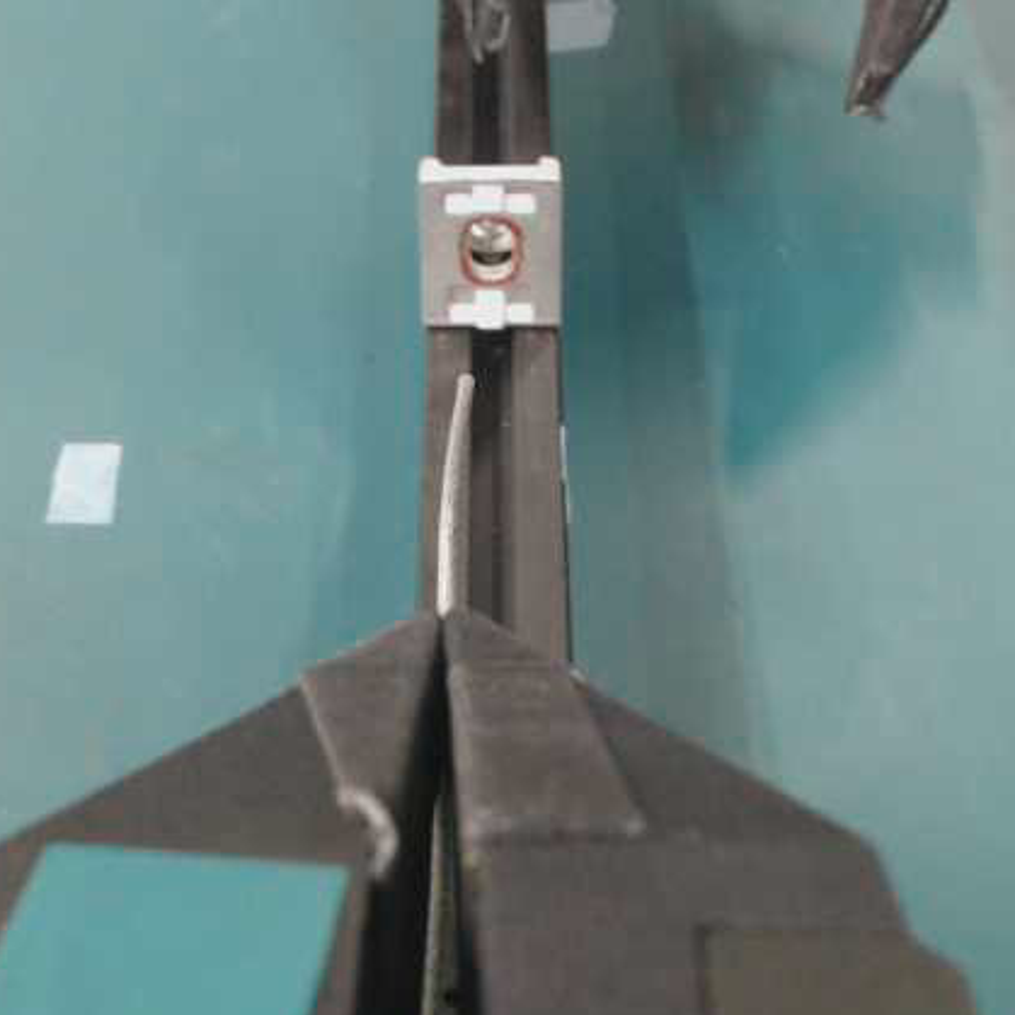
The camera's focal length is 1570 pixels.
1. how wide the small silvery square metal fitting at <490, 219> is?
1.9 cm
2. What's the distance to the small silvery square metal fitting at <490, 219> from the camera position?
21.4 cm
